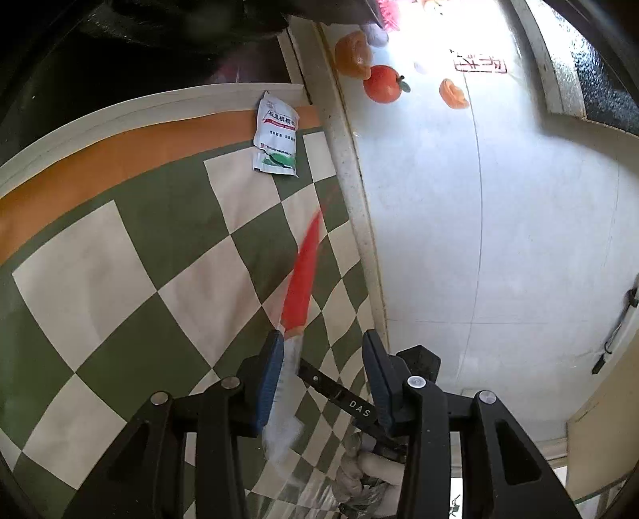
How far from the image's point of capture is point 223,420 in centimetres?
5.6

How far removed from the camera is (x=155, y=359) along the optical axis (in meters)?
0.132

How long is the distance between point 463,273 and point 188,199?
1.421 feet

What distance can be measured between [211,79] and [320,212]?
0.224 meters

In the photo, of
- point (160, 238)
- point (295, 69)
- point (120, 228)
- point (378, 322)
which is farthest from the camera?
point (378, 322)

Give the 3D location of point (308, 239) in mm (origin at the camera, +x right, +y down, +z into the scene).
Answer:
(-19, -41, 301)

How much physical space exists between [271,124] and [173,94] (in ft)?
0.385

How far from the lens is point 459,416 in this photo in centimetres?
6.0

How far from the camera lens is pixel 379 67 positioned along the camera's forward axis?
26.2 centimetres

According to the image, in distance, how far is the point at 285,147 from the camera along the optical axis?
24.6 cm

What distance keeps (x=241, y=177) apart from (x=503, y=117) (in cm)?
36.3

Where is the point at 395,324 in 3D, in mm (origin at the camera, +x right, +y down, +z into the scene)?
(164, 118, 530)

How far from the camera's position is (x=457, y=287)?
16.36 inches

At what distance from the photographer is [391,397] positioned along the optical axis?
7.0 cm

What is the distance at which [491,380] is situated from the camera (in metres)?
0.498

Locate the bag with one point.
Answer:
[302,280]

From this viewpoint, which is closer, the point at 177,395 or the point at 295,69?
the point at 177,395

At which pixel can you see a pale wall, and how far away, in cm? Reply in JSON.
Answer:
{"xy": [499, 240], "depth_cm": 33.4}

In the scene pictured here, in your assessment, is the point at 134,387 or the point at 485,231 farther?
the point at 485,231
